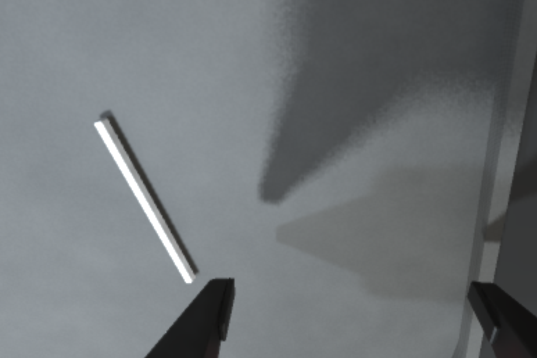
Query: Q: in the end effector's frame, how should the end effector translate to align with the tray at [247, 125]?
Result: Left by 28 mm; up by 39 mm
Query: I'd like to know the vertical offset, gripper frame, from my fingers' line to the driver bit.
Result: Up by 17 mm
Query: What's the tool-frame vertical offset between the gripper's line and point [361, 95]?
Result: Up by 48 mm
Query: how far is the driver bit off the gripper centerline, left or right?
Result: Left by 60 mm
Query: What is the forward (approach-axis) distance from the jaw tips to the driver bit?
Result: 19 mm
